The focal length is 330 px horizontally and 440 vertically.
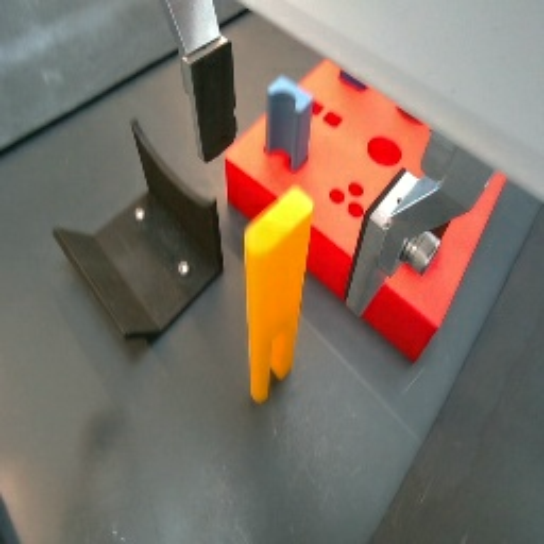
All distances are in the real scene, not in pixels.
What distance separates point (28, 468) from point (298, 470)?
8.12 inches

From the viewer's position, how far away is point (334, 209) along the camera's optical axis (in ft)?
1.002

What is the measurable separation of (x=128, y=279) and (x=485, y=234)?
378 millimetres

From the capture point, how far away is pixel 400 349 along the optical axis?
0.297 m

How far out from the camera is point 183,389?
0.920 ft

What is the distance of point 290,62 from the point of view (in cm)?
50.7

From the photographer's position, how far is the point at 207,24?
13.3cm

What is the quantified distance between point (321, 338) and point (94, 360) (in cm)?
20.3

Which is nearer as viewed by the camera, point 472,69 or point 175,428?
point 472,69

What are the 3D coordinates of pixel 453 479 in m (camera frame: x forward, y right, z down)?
(0.223, 0.127, 0.105)

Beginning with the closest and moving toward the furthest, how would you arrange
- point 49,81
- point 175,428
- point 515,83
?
point 515,83
point 175,428
point 49,81

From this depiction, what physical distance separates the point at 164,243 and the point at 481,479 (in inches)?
11.84

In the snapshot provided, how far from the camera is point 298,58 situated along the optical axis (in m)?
0.512

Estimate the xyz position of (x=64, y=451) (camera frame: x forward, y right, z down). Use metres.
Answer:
(0.257, -0.157, 0.105)

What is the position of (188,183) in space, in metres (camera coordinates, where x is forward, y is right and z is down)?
(0.388, -0.091, -0.078)

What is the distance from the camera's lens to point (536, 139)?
6.1 centimetres

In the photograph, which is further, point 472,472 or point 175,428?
point 175,428

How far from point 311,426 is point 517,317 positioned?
19.4 centimetres

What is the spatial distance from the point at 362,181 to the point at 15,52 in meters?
0.433

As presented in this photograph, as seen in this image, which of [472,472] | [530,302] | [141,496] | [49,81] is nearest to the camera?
[472,472]

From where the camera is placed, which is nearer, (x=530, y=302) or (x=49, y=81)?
(x=530, y=302)

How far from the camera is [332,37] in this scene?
0.269ft

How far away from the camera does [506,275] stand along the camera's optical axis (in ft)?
1.108
